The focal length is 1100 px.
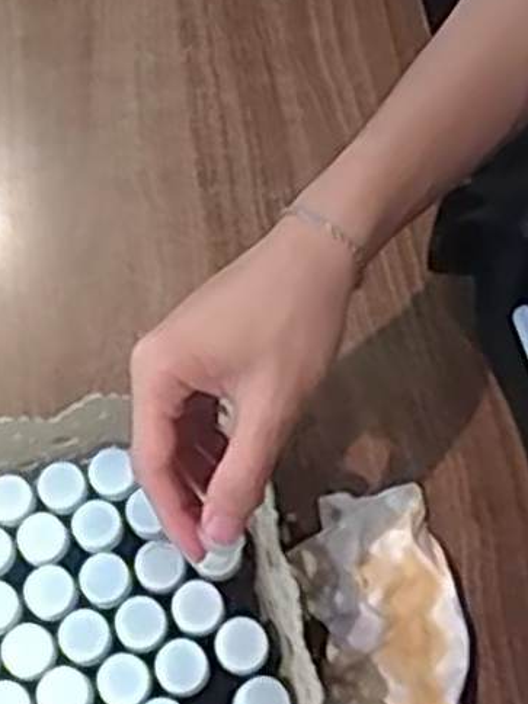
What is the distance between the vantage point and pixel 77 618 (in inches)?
22.15

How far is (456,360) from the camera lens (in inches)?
26.46

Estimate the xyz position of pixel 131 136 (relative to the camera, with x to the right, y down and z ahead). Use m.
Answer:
(-0.091, -0.149, 0.749)

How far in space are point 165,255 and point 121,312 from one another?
0.048 meters

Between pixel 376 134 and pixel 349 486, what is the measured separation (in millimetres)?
237

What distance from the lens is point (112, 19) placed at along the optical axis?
80.0 centimetres

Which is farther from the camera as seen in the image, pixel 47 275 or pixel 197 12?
pixel 197 12

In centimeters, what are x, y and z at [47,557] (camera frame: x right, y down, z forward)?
(-11.3, 10.7, 57.6)

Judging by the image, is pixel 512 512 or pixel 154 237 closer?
pixel 512 512

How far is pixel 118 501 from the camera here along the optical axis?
1.925 ft

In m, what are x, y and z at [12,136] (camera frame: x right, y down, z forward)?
(-0.176, -0.151, 0.753)

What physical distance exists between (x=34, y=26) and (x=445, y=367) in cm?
39.7

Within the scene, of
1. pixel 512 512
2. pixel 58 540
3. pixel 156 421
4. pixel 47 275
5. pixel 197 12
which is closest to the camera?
pixel 156 421

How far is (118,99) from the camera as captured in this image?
76.7 centimetres

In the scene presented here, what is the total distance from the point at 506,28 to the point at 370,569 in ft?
0.972

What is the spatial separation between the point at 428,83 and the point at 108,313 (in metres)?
0.284

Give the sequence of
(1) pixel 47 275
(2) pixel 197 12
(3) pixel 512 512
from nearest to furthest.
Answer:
(3) pixel 512 512 → (1) pixel 47 275 → (2) pixel 197 12

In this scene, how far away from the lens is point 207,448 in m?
0.517

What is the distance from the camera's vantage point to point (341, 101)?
758mm

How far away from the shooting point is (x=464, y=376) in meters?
0.669

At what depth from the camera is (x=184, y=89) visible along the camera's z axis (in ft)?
2.517

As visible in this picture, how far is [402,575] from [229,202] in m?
0.263
